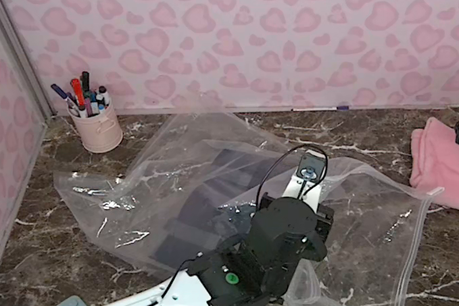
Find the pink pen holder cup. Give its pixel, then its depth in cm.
(103, 131), 110.4 cm
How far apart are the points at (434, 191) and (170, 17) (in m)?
0.643
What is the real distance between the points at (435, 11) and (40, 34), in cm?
85.1
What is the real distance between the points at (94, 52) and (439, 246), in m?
0.852
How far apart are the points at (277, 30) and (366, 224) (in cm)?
45.7
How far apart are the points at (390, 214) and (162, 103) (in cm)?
61.4
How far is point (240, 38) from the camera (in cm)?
112.4
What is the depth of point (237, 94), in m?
1.239
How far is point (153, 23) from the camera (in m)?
1.091
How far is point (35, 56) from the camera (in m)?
1.154
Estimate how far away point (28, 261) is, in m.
0.987
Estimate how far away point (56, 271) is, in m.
0.969
